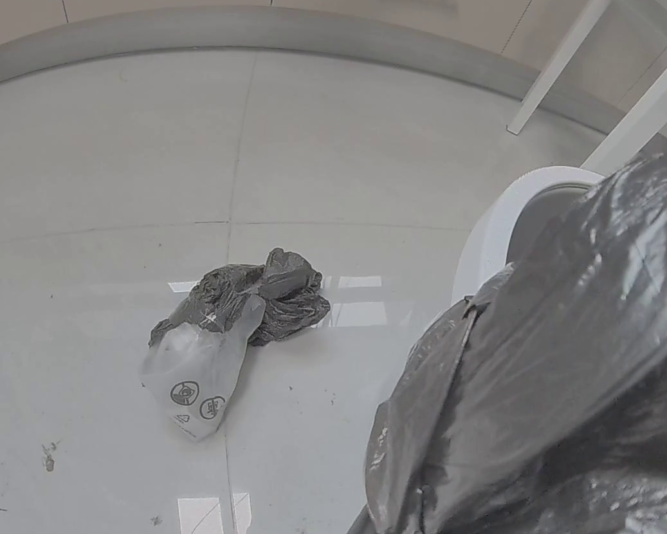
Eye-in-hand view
[request] What's the depth to the surface at (x=220, y=286)? Roughly is fine. Tell me briefly.
[reply] Somewhere near 273 mm.
[request] Range to the surface at (x=365, y=264)? Roughly is fine. Tell me briefly.
[reply] Depth: 407 mm.
[request] the surface at (x=333, y=426) vs the surface at (x=411, y=205), which is further away
Tell me briefly.
[reply] The surface at (x=411, y=205).
[request] Please tell me whether the surface at (x=200, y=306) or the surface at (x=321, y=97) is farther from the camera. Answer in a sentence.
[reply] That's the surface at (x=321, y=97).
[request] Estimate depth: the surface at (x=303, y=452). Roughly is fine. Tell me briefly.
[reply] 285 mm from the camera.
